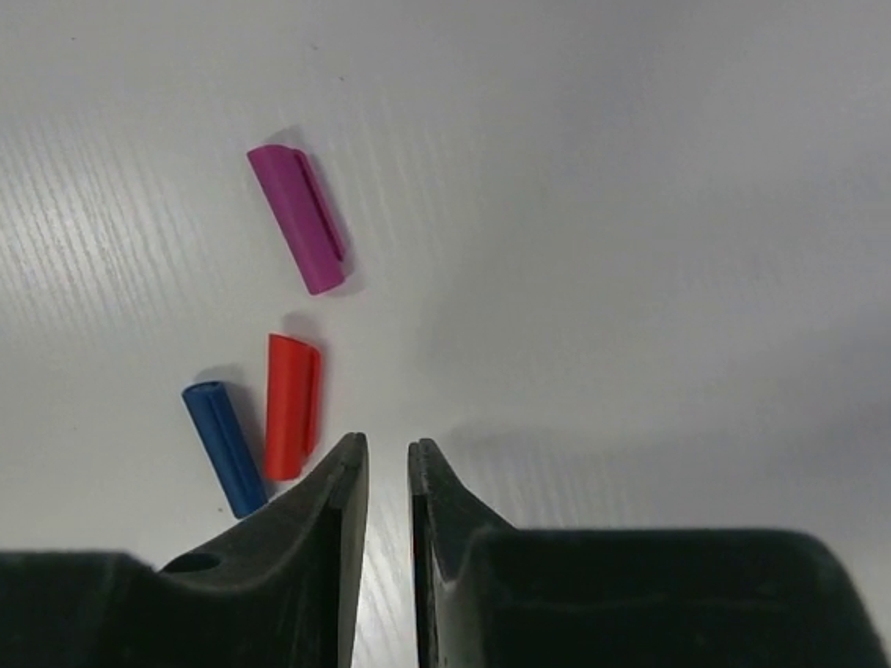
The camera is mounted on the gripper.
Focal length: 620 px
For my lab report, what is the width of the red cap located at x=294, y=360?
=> 1.4 cm
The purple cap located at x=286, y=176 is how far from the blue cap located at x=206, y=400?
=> 6.6 cm
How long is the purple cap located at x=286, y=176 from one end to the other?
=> 4.1 cm
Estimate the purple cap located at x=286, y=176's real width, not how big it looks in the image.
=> 1.4 cm
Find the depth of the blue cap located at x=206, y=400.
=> 17.6 cm
